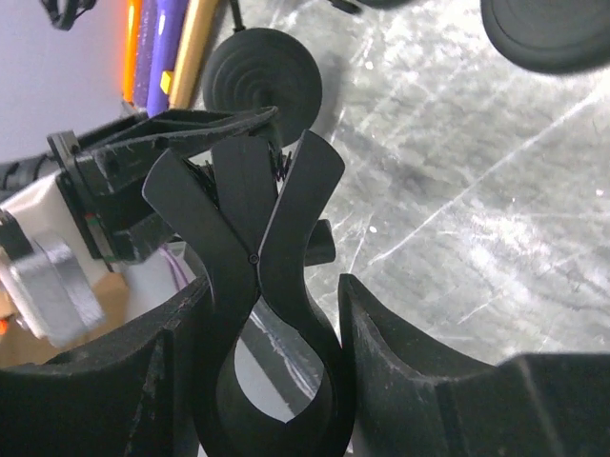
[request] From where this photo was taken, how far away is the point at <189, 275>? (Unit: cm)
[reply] 65.5 cm.
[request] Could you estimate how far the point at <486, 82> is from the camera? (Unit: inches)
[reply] 11.2 in.
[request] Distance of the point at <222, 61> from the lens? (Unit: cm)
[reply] 33.2 cm.
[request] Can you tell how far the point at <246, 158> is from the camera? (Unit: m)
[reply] 0.122 m.
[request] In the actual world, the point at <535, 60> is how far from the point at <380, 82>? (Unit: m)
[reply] 0.125 m.
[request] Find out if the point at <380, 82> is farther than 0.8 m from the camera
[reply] No.
